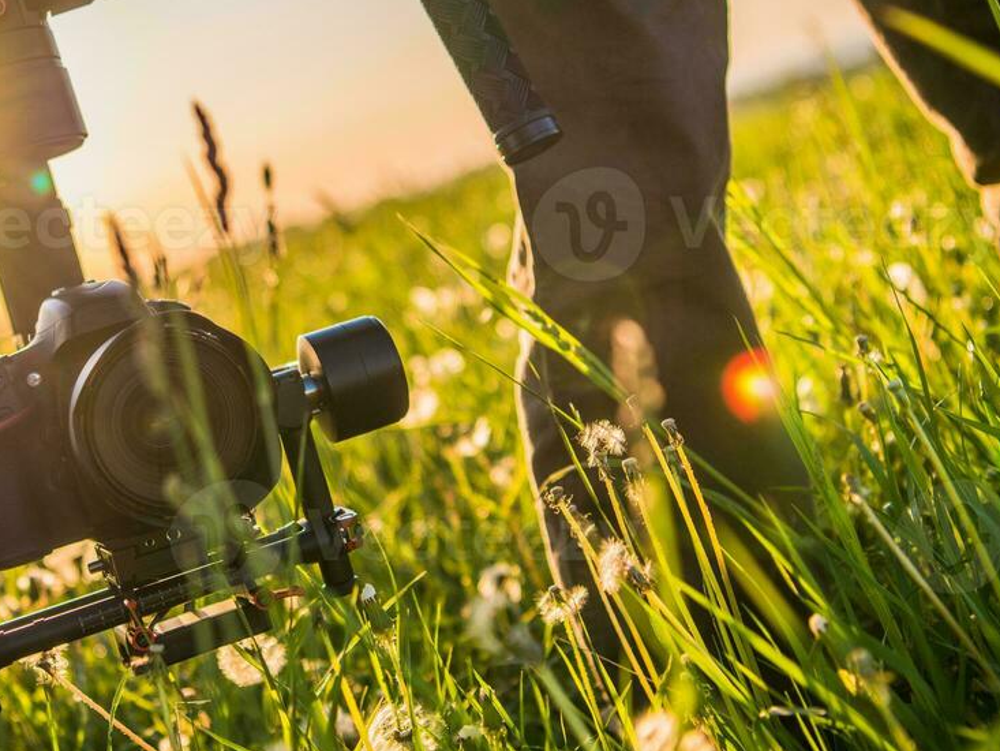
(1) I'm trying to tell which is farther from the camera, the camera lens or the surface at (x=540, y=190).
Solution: surface at (x=540, y=190)
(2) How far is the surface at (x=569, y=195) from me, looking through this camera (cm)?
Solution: 65.4
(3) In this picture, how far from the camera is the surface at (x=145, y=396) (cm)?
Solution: 56.2
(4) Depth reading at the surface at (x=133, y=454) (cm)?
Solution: 56.4
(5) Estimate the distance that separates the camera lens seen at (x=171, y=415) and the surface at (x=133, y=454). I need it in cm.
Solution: 2.5
